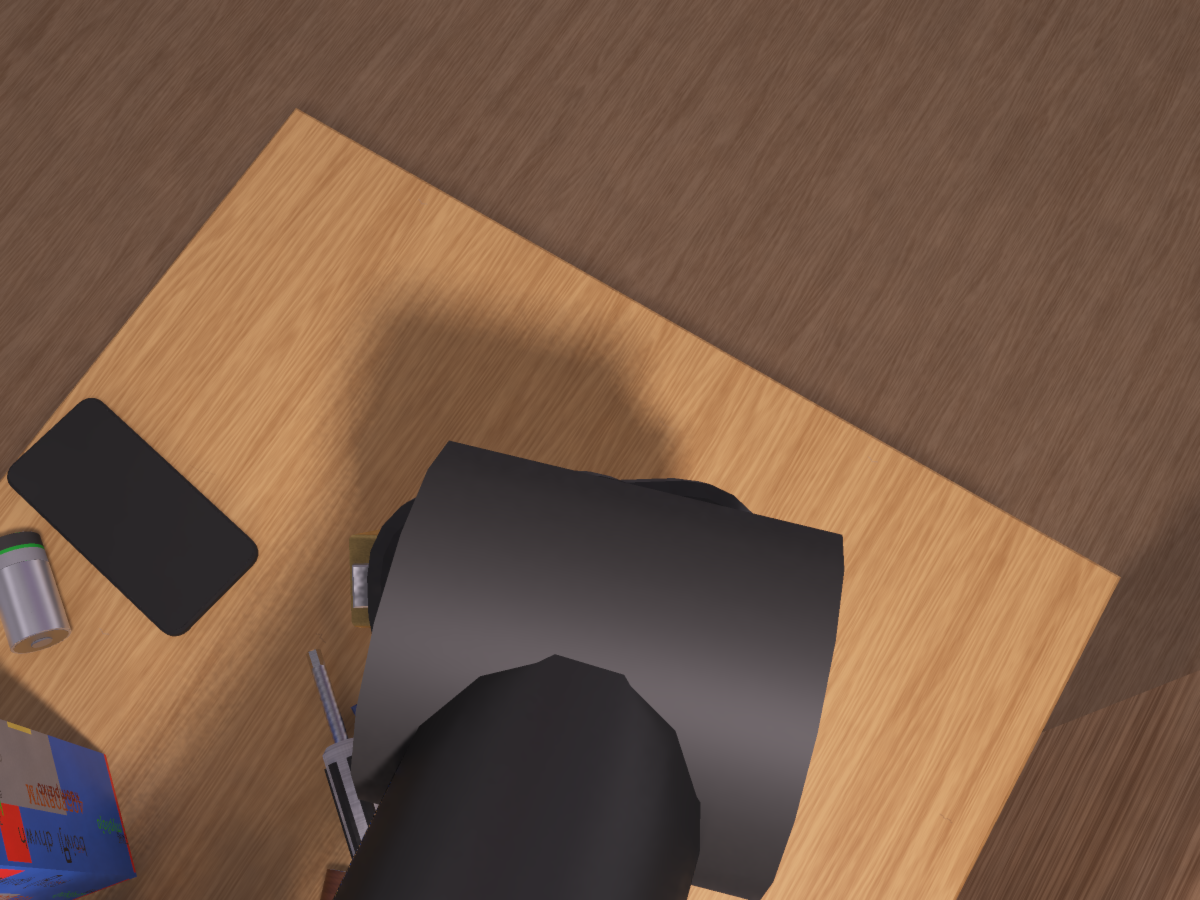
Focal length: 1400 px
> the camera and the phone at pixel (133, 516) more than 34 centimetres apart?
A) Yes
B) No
A
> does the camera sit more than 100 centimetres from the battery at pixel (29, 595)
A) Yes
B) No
B
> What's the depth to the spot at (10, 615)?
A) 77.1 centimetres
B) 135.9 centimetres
A
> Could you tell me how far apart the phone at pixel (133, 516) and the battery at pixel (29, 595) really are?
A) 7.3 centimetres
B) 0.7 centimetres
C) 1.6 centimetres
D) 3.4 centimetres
A
